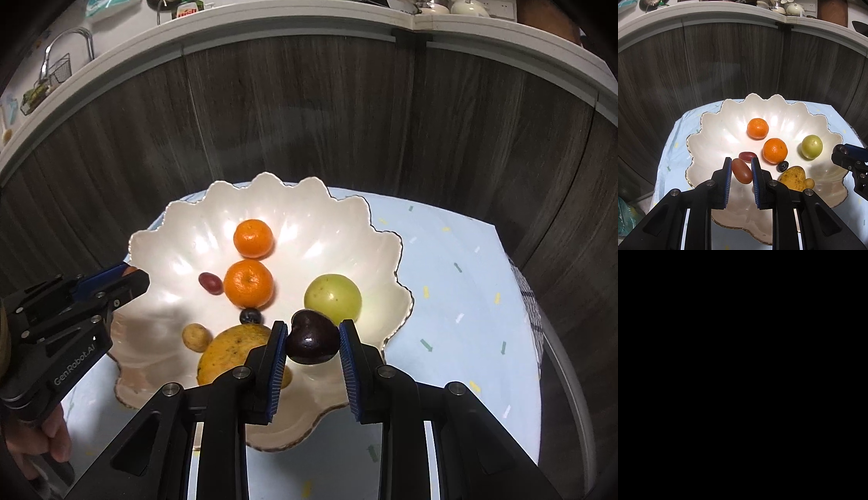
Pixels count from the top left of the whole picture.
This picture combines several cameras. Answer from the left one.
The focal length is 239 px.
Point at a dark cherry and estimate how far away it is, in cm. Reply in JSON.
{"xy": [313, 343], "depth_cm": 10.6}
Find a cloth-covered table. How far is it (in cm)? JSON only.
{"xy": [456, 292], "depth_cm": 23.0}
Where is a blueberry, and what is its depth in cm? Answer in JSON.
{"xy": [252, 316], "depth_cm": 20.1}
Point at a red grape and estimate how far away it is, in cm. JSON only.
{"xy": [210, 283], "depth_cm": 23.0}
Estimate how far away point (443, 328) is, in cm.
20.6
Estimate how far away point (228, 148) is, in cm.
39.0
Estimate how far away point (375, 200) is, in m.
0.342
